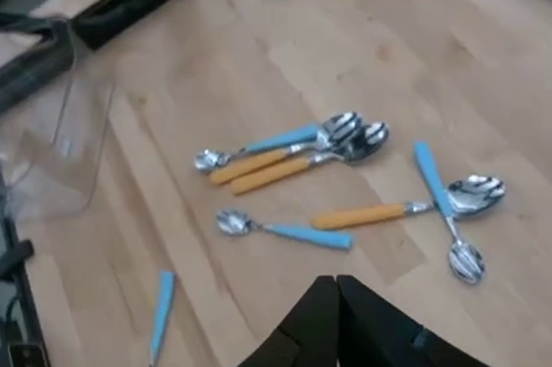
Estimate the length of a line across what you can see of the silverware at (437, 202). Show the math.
Real span ~ 14.7 cm
Edges: (414, 154), (476, 282)
Apparent span = sqrt((476 - 414)**2 + (282 - 154)**2) = 142 px
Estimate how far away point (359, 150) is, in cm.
46.2
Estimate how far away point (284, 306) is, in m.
0.438
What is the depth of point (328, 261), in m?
0.442
